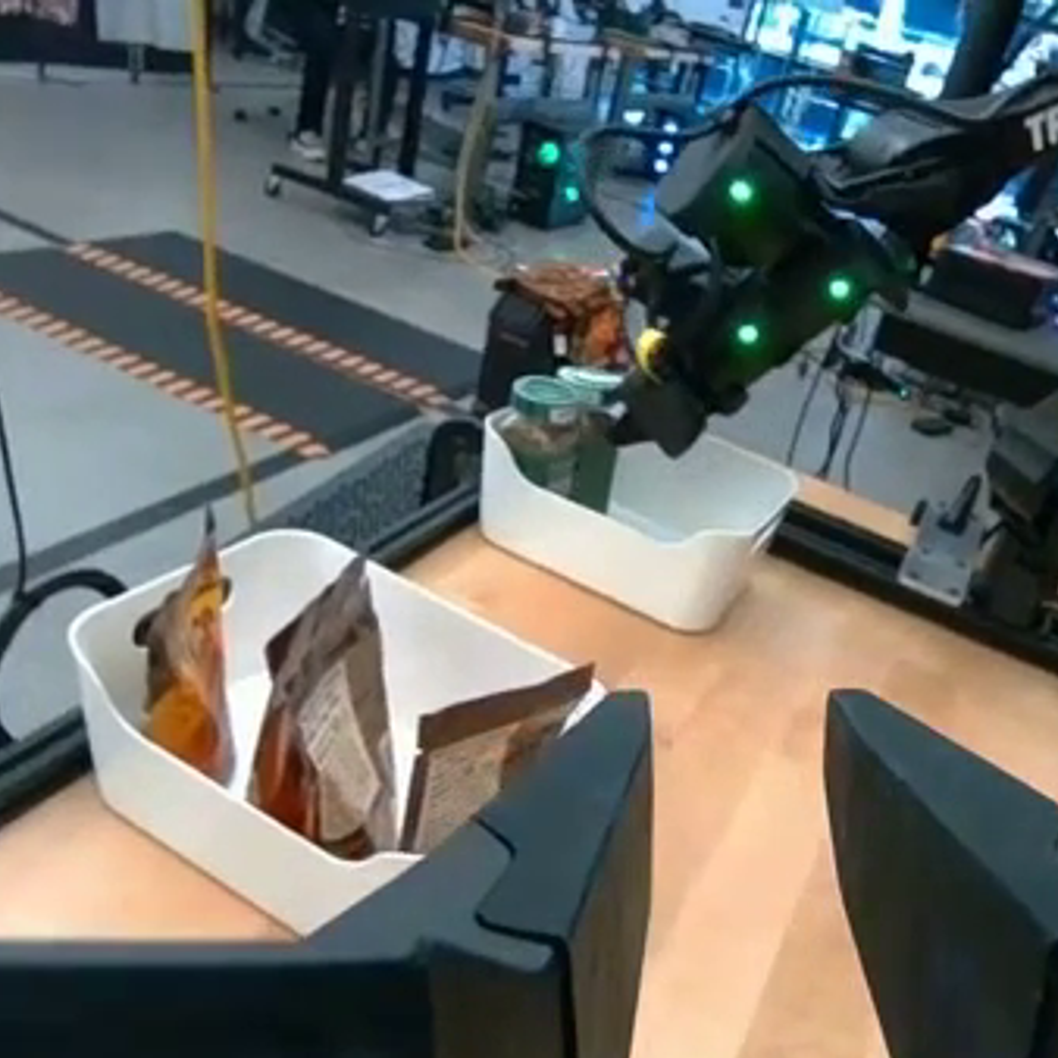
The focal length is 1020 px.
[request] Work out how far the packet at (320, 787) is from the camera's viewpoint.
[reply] 36.6 cm.
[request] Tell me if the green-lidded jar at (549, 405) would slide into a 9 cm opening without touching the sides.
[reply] Yes.
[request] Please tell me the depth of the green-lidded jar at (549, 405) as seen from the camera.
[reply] 65.0 cm.
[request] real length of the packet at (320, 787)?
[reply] 9.1 cm.
